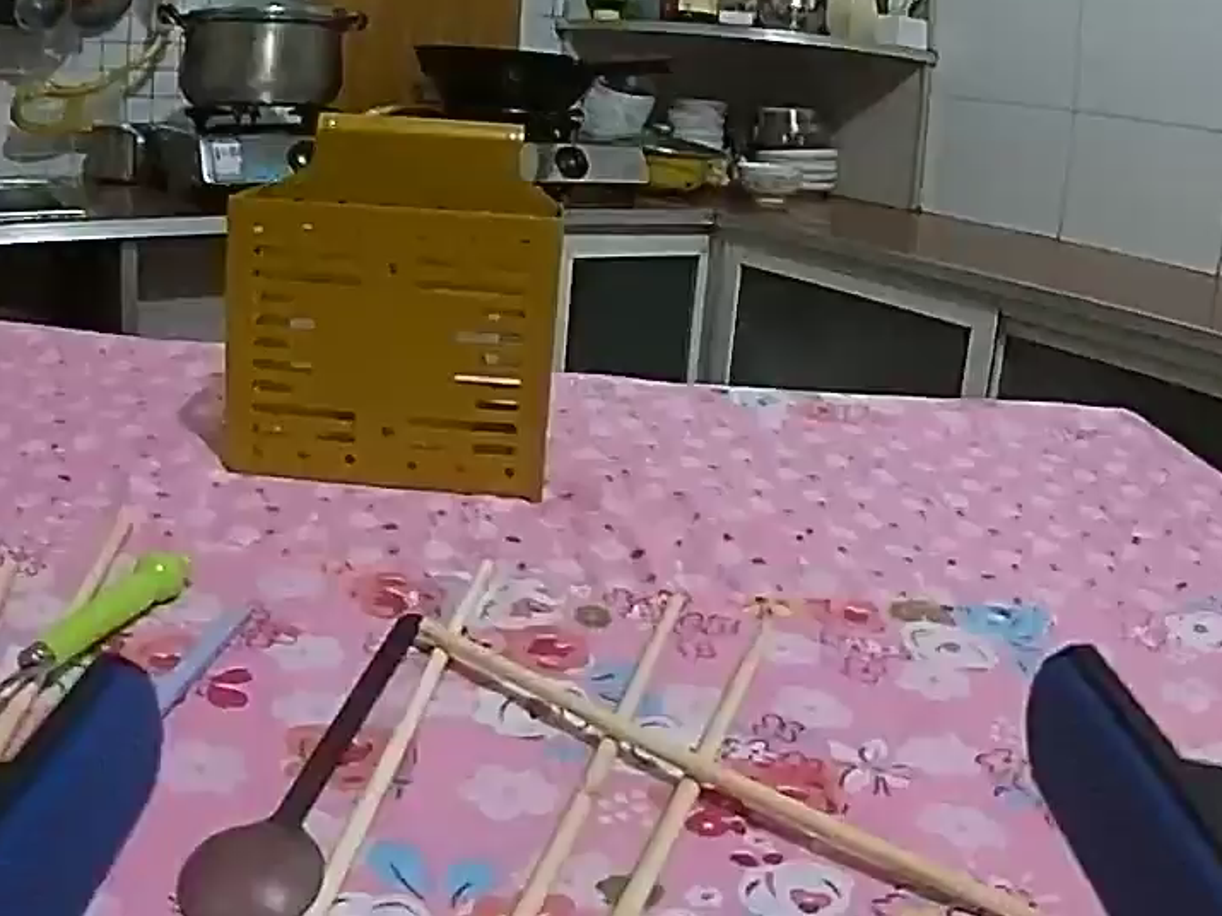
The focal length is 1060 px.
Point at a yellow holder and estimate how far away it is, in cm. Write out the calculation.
Location: (390, 284)
Endpoints: (228, 287), (557, 315)
Apparent size = sqrt((557 - 228)^2 + (315 - 287)^2) = 330 px
Actual size ≈ 15.1 cm
Depth = focal length * actual size / apparent size = 1060 * 15.1 / 330 = 48.5 cm
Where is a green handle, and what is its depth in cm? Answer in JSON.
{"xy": [152, 585], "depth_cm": 34.4}
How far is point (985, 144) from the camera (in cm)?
188.8
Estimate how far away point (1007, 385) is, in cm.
125.9
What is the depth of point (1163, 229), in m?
1.597
